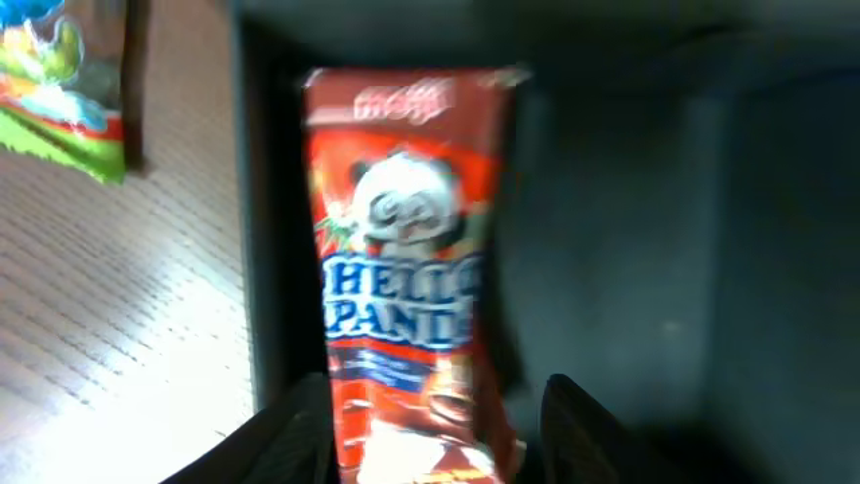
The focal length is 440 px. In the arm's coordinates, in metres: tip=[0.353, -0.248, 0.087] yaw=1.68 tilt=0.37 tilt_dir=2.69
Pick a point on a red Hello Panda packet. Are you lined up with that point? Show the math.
Red Hello Panda packet: at (410, 256)
Spot straight below the gripper: (404, 335)
Error right in the picture ≈ 0.002 m
Error up in the picture ≈ 0.025 m
Picture right, in the arm's axes = (cos(yaw), sin(yaw)) = (cos(1.68), sin(1.68)) = (-0.109, 0.994)
Picture up, in the arm's axes = (-sin(yaw), cos(yaw)) = (-0.994, -0.109)
Move = error right × picture right + error up × picture up = 0.002 × (-0.109, 0.994) + 0.025 × (-0.994, -0.109) = (-0.025, -0.001) m
Target = tip + move = (0.353, -0.248) + (-0.025, -0.001) = (0.328, -0.249) m
Distance to move = √((-0.025)² + (-0.001)²) = 0.025 m
Lined up (within 0.02 m)? 0.025 ≥ 0.02, so no
